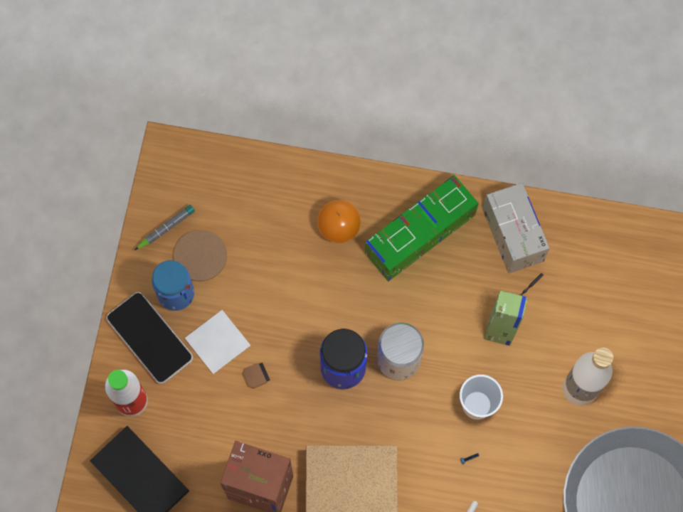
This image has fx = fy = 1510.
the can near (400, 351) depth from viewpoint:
2.44 m
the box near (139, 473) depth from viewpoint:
2.47 m
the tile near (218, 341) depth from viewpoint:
2.56 m
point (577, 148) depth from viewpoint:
3.46 m
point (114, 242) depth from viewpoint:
3.39 m
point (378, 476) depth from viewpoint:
2.45 m
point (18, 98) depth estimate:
3.49 m
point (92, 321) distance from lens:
3.33 m
